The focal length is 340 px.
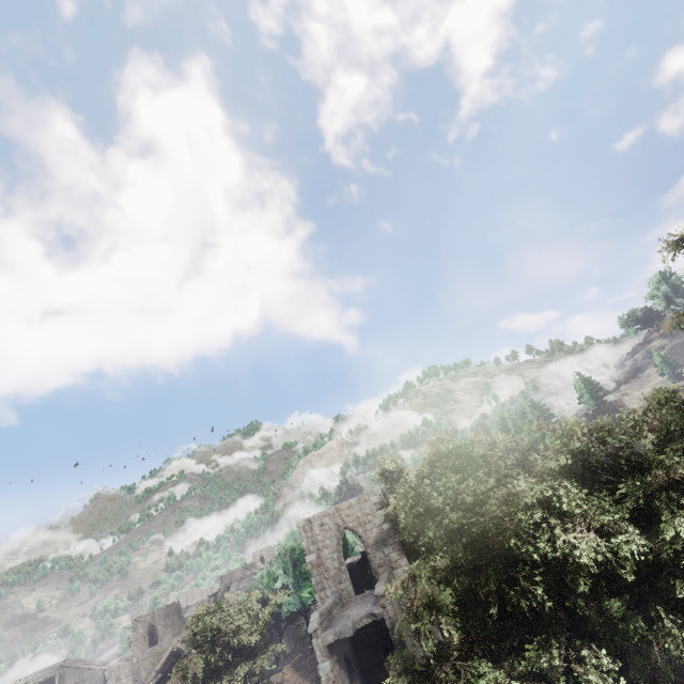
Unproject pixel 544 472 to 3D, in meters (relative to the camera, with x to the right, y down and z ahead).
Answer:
(5.01, 3.24, 8.46)

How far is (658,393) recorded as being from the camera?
923 cm

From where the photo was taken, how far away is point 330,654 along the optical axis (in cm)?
1570

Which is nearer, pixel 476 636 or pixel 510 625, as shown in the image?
pixel 510 625

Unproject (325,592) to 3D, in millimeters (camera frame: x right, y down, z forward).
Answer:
(-1019, 15412, 21031)

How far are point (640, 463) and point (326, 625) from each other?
15.7 m

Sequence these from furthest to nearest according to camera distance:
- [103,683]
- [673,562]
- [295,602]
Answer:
1. [103,683]
2. [295,602]
3. [673,562]

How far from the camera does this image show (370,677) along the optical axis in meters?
19.0

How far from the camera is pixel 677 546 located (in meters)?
6.90

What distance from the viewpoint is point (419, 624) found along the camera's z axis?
314 inches

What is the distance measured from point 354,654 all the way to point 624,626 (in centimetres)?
1682

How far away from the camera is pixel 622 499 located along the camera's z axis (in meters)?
8.88

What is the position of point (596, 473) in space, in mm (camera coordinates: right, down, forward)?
(6696, 3467, 8984)

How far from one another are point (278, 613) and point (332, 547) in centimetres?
1851

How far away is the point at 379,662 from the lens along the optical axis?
19.2 metres

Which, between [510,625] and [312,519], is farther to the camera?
[312,519]

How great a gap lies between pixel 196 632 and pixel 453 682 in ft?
59.2

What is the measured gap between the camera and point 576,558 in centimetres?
772

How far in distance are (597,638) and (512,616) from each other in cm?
265

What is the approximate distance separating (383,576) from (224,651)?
9888 millimetres

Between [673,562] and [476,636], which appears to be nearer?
[673,562]

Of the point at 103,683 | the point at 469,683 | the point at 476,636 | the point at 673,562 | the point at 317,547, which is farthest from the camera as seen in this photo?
the point at 103,683

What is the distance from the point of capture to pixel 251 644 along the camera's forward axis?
19312 millimetres
